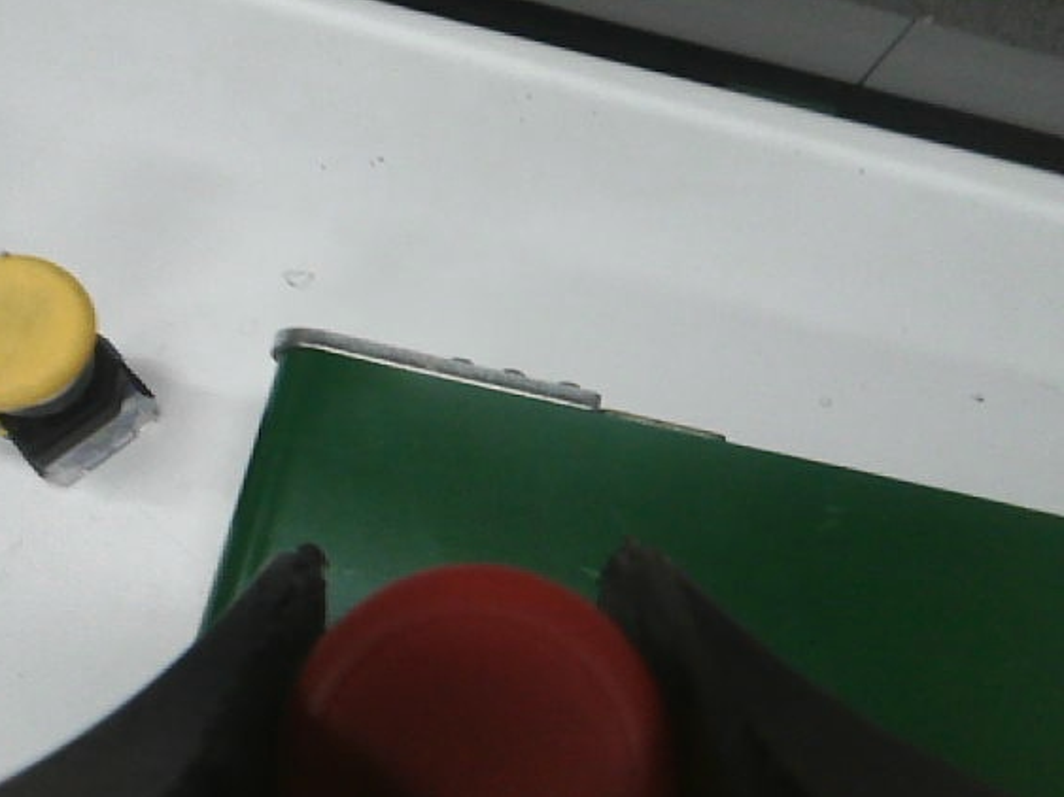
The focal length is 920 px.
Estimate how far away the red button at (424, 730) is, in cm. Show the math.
True span ≈ 3.7 cm
Edge pixels: (295, 730), (662, 730)
Span in the image = 662 - 295 = 367 px
Distance from the camera = focal length × true span / span in the image = 920 × 3.7 / 367 = 9.3 cm
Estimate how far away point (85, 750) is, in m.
0.08
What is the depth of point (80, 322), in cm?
21.3
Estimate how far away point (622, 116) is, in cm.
33.8
